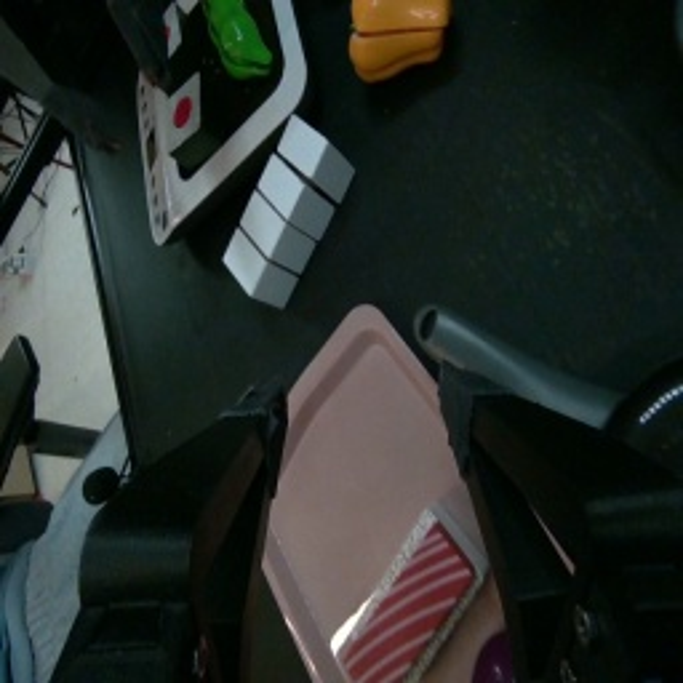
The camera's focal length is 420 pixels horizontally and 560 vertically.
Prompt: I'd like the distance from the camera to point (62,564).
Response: approx. 0.589 m

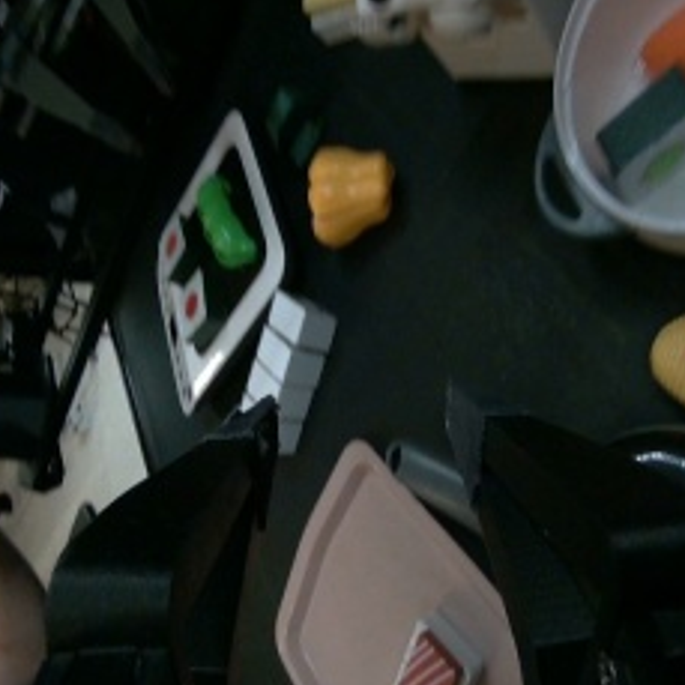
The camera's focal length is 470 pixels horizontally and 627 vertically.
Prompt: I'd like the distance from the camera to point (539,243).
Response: approx. 0.281 m

